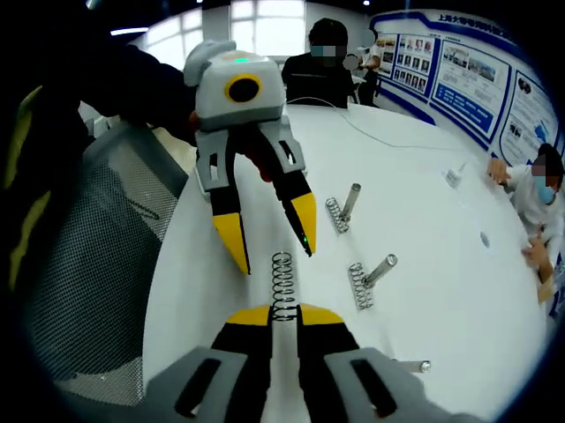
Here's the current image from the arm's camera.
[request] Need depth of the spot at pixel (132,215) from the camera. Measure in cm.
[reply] 20.5 centimetres
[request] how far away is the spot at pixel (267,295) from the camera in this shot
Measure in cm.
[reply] 17.9 centimetres
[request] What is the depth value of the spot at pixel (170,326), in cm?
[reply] 14.6 centimetres
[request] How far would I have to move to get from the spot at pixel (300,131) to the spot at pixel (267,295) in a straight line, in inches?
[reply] 14.8 inches
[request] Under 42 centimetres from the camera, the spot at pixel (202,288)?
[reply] Yes
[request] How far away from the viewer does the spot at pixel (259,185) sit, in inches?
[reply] 11.2 inches
